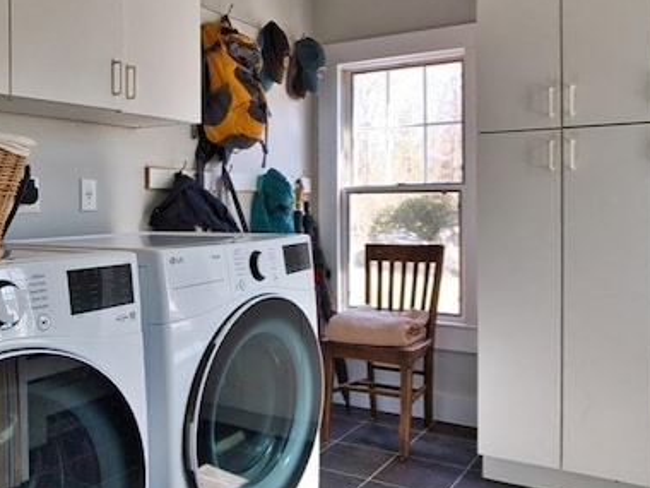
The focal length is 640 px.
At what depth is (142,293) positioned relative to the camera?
1349 mm

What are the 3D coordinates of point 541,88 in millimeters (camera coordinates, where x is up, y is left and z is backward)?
(590, -813, -2437)

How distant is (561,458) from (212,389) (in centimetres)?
156

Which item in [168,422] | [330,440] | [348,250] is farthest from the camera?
[348,250]

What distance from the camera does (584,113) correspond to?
7.80 feet

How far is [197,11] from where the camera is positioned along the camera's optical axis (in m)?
2.18

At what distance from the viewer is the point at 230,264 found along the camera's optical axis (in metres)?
1.56

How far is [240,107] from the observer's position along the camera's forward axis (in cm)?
264

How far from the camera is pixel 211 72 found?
2.58m

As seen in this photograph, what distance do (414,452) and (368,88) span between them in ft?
6.12

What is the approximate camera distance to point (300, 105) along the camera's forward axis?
3422 millimetres

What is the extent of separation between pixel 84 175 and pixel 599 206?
6.02ft

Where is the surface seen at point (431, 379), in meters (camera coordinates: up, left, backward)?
(-0.65, -0.51, -3.16)

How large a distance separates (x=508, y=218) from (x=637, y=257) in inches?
18.1

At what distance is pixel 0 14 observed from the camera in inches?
60.0

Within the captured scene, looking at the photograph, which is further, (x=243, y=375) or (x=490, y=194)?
(x=490, y=194)

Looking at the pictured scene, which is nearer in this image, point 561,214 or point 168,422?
point 168,422

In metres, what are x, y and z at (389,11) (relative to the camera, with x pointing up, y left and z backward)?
(1.21, -0.33, -3.29)

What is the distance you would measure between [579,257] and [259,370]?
134 cm

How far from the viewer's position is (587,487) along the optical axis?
2.47 m

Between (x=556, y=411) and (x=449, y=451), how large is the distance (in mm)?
615

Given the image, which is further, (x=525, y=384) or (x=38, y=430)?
(x=525, y=384)

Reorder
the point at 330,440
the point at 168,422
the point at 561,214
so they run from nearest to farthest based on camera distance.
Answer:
the point at 168,422 < the point at 561,214 < the point at 330,440
